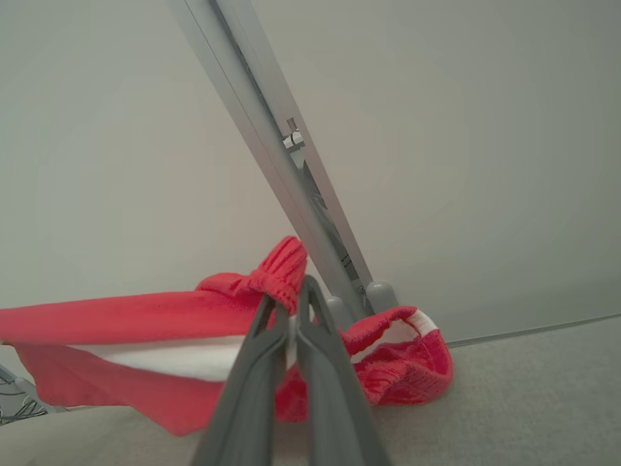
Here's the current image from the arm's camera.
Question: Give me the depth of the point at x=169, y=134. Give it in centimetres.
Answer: 36

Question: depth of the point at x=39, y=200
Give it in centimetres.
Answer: 42

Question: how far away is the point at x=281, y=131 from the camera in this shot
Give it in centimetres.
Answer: 35

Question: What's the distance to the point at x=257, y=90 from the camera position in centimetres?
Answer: 33

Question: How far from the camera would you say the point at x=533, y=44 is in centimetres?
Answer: 28

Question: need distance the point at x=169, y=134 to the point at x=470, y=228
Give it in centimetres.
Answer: 36

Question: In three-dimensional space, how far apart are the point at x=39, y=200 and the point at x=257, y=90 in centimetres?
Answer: 36

